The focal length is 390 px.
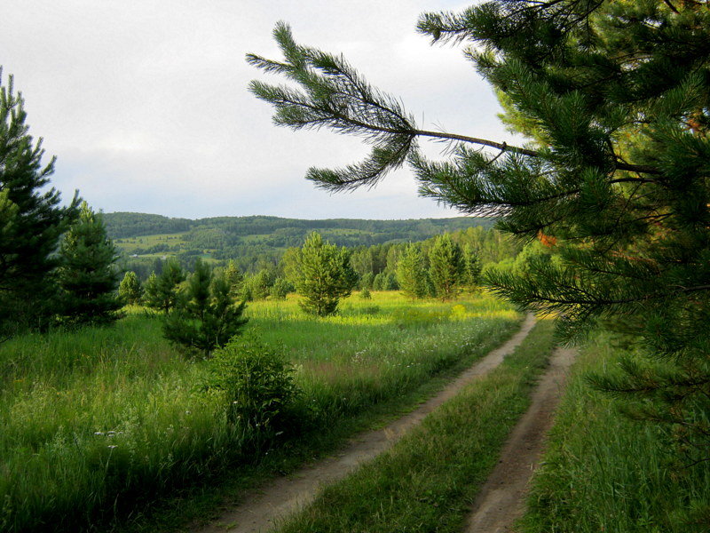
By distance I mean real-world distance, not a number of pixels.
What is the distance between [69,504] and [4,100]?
534 inches

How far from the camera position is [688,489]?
3113 mm

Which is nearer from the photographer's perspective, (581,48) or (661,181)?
(661,181)

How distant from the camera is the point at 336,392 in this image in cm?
740

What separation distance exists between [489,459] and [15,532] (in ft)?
16.1

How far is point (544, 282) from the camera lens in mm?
1869

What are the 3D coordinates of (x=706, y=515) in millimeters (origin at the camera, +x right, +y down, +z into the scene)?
(1774, 1255, 1974)

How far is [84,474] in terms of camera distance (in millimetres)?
3914

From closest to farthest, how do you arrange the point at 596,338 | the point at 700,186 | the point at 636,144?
the point at 700,186 < the point at 636,144 < the point at 596,338

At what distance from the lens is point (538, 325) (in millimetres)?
19844

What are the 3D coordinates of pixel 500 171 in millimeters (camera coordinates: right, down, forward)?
(700, -458, 1878)

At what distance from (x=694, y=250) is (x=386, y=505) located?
3498mm

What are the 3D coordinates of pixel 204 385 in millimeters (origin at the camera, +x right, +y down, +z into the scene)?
(-2303, 1814, 5992)

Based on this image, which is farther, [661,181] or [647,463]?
[647,463]

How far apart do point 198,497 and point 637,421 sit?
453 cm

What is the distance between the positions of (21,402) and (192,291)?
4336 millimetres

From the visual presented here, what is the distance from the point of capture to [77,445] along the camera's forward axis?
4.21 meters

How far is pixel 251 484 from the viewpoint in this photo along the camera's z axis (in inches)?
185

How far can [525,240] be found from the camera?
6.98 feet

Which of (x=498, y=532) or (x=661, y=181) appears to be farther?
(x=498, y=532)

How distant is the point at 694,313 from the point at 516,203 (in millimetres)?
1287

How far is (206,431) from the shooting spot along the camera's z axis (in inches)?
201

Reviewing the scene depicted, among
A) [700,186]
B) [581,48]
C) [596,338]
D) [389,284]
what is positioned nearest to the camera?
[700,186]
